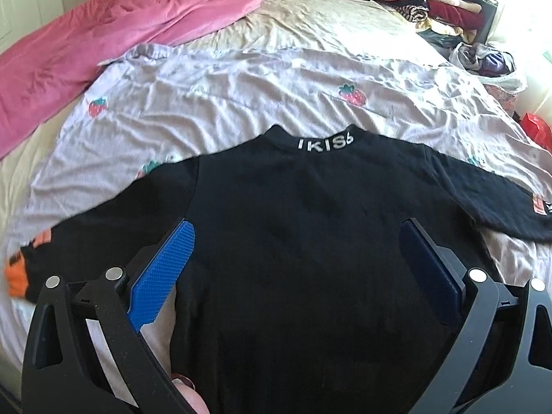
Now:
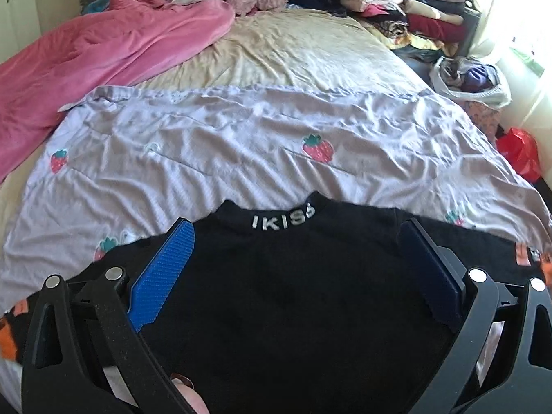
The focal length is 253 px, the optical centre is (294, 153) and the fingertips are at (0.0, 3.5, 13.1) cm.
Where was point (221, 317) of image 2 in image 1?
[267, 224]
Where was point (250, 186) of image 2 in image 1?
[293, 119]
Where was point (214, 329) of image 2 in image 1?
[260, 235]
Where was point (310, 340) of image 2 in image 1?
[353, 249]
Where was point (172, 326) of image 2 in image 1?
[214, 236]
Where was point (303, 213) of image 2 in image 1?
[344, 139]
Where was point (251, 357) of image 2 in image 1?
[295, 265]
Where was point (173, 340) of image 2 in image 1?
[214, 249]
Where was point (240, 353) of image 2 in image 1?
[284, 261]
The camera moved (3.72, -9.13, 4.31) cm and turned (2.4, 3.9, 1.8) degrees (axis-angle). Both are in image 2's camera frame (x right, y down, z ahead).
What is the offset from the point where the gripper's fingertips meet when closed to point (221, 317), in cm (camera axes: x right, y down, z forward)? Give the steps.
Match in image 1: (267, 224)
Lens distortion: too large to triangulate
Depth by eye ≈ 22.8 cm
Right of the camera ≈ -8.2 cm
Down from the camera ≈ 18.3 cm
Offset = (right, down, depth) - fingertips = (-8.2, 18.3, 22.8) - (0.0, 3.5, 13.1) = (-8.2, 14.8, 9.7) cm
Between the fingers? no
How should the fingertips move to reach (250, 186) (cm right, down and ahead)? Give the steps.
Match in image 1: (293, 119)
Lens distortion: small
With the camera's turn undone = (293, 119) rotated by (-2.4, -3.9, -1.8) degrees = (275, 130)
Parallax in y = 130 - 186 = -56 px
Pixels from centre = 130 - 153 = -23 px
Depth = (focal length × move down - pixels from centre × move ahead) / parallax = (253 × (-9.13) - (-23) × 4.31) / (-56) = (-2309.89 - (-99.13)) / (-56) = -2210.76 / (-56) = 39.5 cm
Right of the camera ≈ -7.0 cm
Down from the camera ≈ 5.3 cm
Offset = (right, down, depth) - fingertips = (-7.0, 5.3, 39.5) - (0.0, 3.5, 13.1) = (-7.0, 1.8, 26.4) cm
Between the fingers? no
